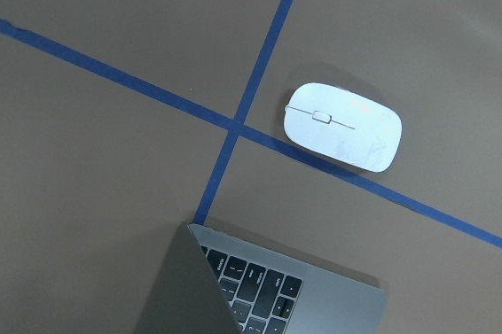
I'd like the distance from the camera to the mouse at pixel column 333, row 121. 0.347 metres
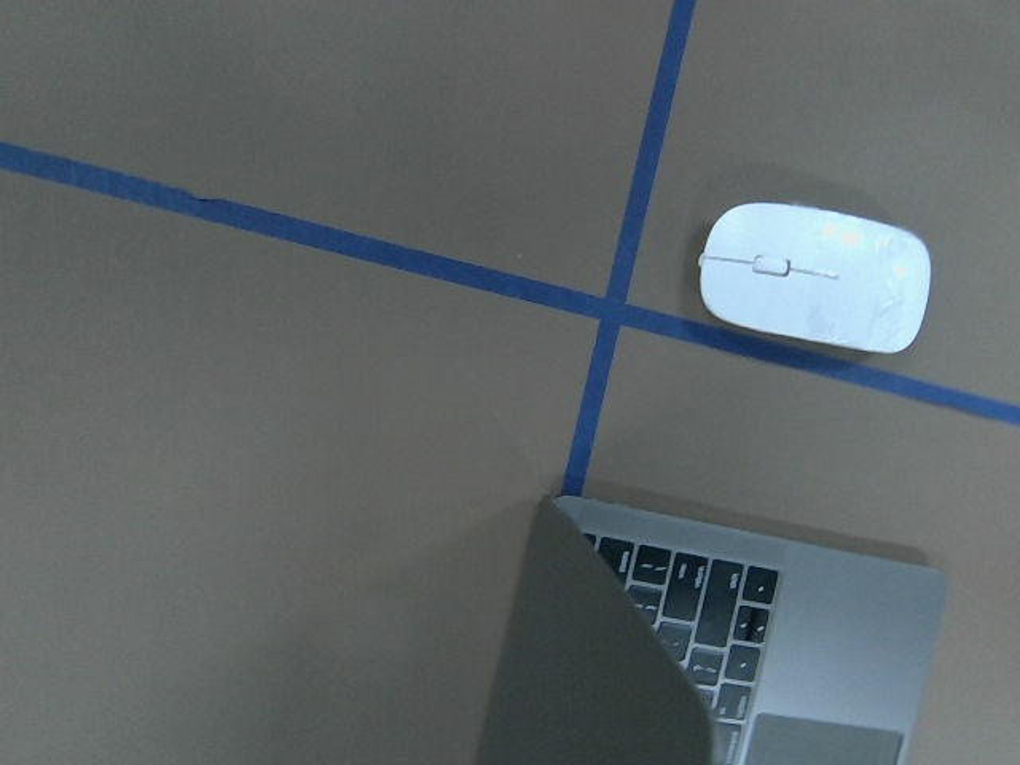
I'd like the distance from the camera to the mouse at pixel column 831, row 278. 0.331 metres
